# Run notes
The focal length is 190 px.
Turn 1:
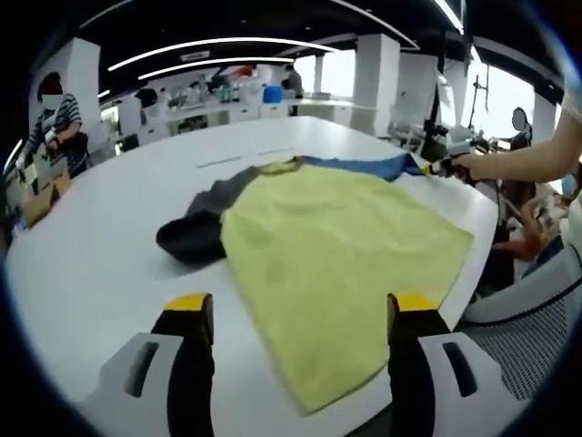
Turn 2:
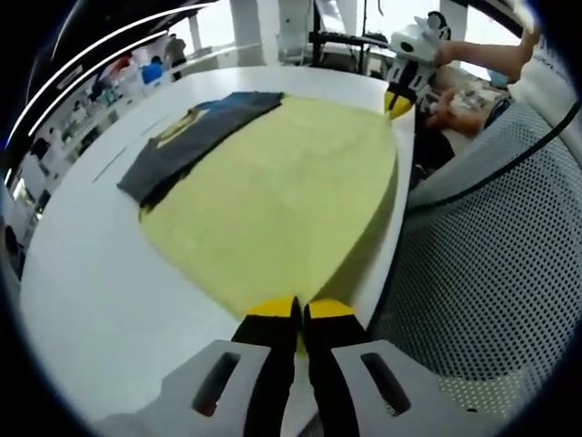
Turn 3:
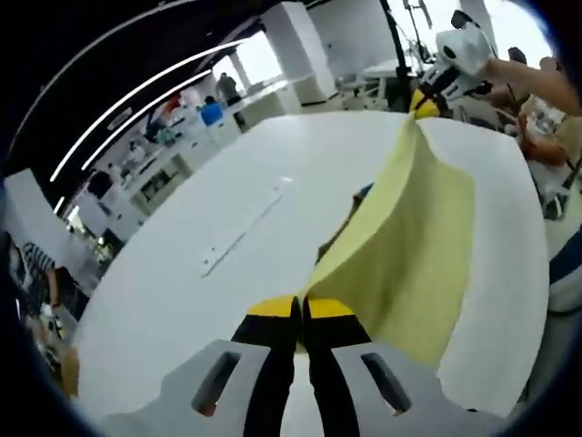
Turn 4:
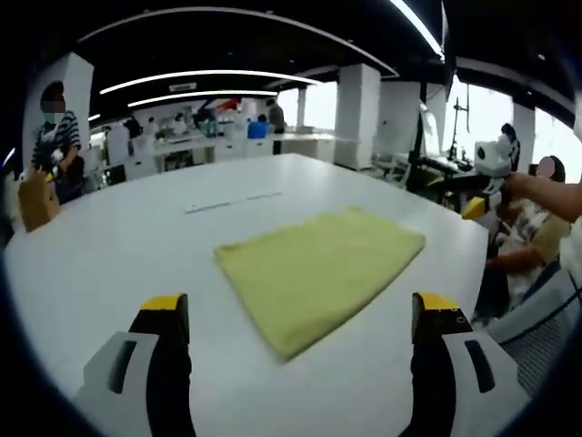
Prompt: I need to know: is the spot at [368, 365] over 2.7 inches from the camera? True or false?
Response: true

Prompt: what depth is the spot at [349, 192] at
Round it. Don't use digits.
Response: twenty-four inches

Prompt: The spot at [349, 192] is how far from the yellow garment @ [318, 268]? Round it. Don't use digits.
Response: fifteen inches

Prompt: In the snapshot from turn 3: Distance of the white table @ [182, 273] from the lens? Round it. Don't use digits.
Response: fourteen inches

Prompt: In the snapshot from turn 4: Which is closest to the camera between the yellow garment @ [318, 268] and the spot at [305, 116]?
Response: the yellow garment @ [318, 268]

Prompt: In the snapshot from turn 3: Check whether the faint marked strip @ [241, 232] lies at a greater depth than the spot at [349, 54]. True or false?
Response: false

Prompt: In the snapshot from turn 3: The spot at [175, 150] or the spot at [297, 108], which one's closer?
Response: the spot at [175, 150]

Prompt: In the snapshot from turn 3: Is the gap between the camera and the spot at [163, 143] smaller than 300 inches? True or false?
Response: true

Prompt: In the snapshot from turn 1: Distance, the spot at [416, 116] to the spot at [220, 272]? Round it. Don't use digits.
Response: one hundred eighty-five inches

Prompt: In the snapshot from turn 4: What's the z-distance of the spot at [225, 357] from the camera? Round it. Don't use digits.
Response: six inches

